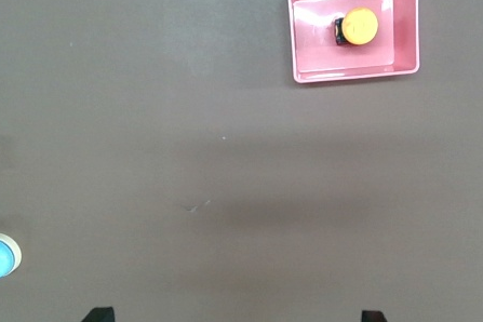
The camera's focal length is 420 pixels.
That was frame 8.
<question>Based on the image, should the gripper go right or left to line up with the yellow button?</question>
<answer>right</answer>
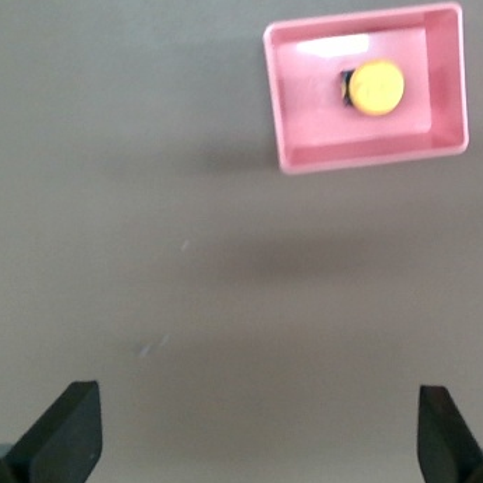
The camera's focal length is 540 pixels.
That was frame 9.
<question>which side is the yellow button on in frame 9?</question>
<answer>right</answer>
